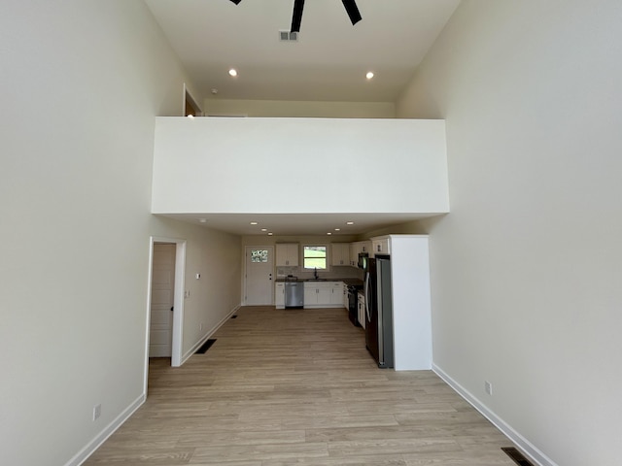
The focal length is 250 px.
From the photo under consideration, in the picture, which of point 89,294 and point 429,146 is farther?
point 429,146

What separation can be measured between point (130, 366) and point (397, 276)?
3602 mm

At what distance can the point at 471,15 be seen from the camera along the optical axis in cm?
286

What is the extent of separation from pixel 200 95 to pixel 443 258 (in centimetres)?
553

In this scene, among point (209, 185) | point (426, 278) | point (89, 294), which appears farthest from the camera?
point (426, 278)

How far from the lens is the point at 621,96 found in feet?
4.91

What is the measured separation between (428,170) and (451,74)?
1285 mm

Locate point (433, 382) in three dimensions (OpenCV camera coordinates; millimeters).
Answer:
(1680, 2039, 3398)

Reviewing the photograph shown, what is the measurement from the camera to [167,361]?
161 inches

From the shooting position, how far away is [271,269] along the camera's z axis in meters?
8.67

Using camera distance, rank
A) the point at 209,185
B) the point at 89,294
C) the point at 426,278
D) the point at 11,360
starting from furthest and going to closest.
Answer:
1. the point at 426,278
2. the point at 209,185
3. the point at 89,294
4. the point at 11,360

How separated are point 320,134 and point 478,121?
1819 mm

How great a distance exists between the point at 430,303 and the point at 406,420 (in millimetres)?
1734

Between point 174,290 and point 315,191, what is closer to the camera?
point 315,191

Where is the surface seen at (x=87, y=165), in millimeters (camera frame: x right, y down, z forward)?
(-1913, -579, 2133)

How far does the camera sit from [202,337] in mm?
4906

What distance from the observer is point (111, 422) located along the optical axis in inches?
95.4

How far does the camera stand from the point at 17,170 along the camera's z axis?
1.57 metres

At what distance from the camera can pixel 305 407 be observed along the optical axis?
2832 millimetres

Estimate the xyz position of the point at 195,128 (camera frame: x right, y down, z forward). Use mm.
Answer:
(-1494, -1355, 3225)

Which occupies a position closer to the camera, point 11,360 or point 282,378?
point 11,360

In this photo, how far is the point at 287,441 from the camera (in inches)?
91.7

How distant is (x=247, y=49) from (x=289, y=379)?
5.04m
